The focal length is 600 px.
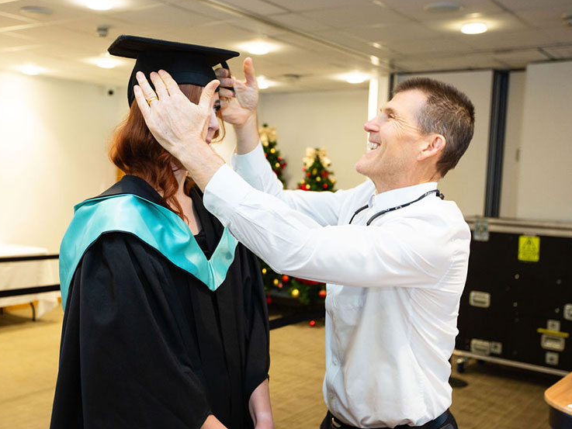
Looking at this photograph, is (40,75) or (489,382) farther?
(40,75)

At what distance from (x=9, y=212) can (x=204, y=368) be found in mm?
6896

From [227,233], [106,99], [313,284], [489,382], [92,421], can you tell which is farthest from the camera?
[106,99]

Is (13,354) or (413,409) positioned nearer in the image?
(413,409)

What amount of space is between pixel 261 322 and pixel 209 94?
732 millimetres

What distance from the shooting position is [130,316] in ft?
4.61

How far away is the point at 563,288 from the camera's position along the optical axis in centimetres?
503

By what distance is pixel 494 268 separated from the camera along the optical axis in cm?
533

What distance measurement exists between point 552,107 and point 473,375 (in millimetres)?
2763

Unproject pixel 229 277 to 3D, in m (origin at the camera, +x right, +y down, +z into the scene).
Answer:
(-0.16, 0.18, 1.70)

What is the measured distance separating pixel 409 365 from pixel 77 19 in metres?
4.24

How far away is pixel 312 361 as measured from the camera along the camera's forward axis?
225 inches

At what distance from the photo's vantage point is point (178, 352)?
1488 mm

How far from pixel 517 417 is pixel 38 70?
6473mm

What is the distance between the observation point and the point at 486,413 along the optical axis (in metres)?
4.51

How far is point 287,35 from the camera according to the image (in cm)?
513

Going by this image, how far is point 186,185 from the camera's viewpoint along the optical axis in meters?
1.83

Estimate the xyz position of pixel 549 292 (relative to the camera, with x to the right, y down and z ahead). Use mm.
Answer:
(2247, 661, 5088)

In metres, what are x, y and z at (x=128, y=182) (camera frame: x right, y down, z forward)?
(-0.41, -0.08, 1.56)

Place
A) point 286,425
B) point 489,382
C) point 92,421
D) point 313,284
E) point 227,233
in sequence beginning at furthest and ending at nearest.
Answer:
point 313,284, point 489,382, point 286,425, point 227,233, point 92,421

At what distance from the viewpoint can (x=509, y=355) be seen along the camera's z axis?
5.28m

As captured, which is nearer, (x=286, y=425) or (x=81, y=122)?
(x=286, y=425)

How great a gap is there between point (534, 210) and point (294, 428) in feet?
11.5
